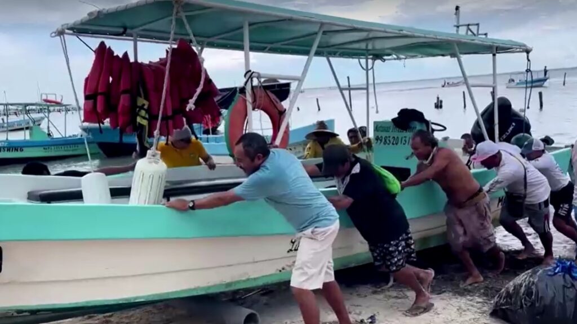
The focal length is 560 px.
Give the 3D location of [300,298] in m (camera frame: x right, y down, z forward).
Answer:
(0.08, 0.91, 3.71)

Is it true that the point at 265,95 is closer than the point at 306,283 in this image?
No

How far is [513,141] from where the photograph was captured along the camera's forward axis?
6.61m

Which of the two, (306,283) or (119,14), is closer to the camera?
(306,283)

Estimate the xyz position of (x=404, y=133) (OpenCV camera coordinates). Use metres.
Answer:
(1.29, -0.31, 6.21)

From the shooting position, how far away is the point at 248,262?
162 inches

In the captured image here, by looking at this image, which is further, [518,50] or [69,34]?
[518,50]

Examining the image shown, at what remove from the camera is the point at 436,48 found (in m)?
6.66

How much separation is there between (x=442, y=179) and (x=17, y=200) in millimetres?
3627

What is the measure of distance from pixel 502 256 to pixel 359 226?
1.93m

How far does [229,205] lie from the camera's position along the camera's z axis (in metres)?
3.91

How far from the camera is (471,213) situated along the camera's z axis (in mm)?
5141

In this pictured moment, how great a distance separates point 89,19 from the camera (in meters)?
4.44

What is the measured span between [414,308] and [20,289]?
2884mm

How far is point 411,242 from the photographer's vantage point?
452 centimetres

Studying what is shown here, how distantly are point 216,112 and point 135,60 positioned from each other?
0.88 metres

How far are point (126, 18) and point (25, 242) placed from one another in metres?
2.13

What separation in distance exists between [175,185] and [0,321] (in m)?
1.66

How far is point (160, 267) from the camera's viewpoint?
3719 mm

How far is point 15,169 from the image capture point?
19172mm

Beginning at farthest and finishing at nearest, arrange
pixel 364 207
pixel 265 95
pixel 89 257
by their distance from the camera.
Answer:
pixel 265 95 > pixel 364 207 > pixel 89 257

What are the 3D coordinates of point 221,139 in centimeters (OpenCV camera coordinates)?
(-196, -66, 1636)

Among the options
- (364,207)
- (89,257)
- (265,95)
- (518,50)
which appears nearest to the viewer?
(89,257)
